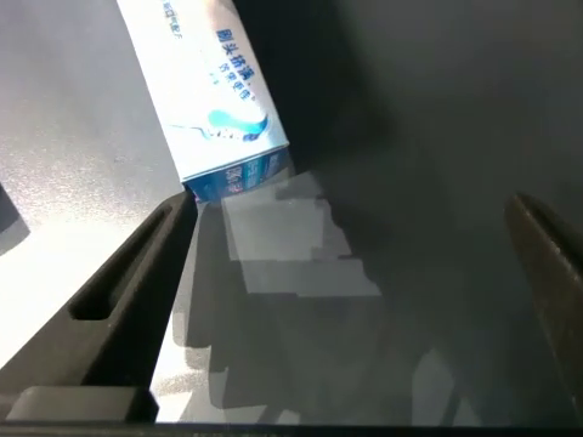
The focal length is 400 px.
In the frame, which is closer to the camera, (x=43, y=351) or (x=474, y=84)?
(x=43, y=351)

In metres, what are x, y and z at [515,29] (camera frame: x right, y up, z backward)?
(0.100, 0.084, -0.173)

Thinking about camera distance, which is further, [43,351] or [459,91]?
[459,91]

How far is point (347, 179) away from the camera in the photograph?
0.528ft

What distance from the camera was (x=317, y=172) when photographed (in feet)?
0.520

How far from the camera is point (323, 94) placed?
16.4 centimetres

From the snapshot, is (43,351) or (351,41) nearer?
(43,351)

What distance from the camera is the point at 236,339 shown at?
0.477 ft

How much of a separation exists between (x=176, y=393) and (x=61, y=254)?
0.201 ft

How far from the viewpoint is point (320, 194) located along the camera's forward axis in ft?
0.517

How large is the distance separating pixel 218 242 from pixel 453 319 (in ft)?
0.330

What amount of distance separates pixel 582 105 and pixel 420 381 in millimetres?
141

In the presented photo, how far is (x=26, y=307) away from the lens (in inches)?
5.37

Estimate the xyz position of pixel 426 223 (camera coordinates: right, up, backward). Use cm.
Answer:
(5.7, -0.2, -16.5)

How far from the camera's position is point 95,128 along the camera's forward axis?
14.6cm

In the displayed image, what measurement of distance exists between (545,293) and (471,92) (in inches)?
4.24

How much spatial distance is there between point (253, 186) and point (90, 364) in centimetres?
8.7

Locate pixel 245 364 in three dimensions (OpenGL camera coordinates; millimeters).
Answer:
(-16, -52, -145)

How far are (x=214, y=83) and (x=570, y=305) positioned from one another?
10.8cm

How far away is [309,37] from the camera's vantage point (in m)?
0.166

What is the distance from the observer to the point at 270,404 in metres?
0.144
